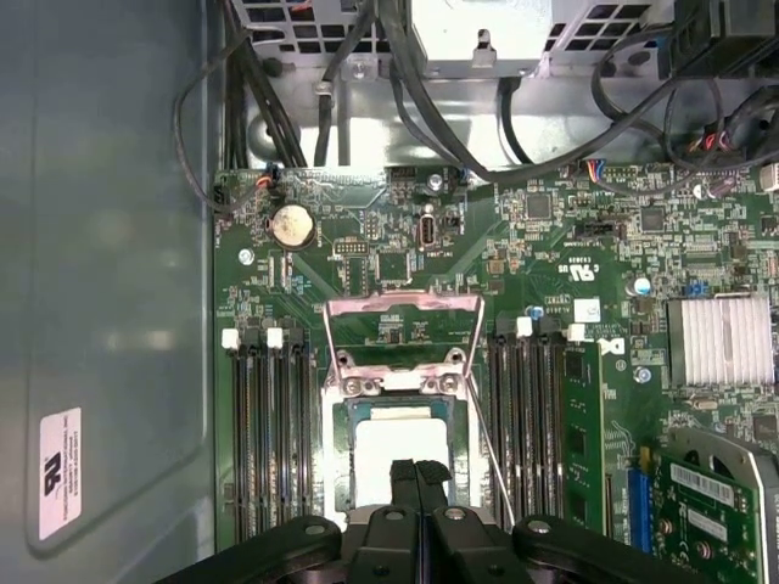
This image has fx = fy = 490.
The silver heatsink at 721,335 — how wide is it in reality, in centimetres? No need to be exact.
about 5 cm

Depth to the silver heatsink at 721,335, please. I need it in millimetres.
about 232 mm

